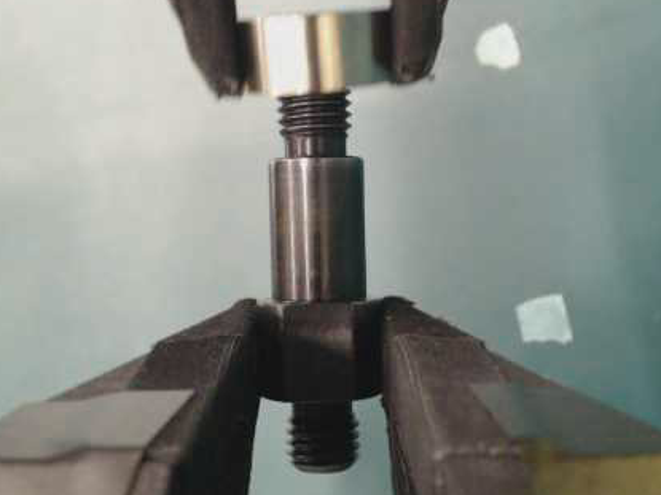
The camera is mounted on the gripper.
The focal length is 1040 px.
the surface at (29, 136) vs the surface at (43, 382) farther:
The surface at (29, 136).
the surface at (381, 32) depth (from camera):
153 millimetres.
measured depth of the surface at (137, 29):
337 millimetres.
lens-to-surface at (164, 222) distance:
291 millimetres.
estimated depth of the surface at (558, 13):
302 millimetres.
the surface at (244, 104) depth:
309 millimetres.
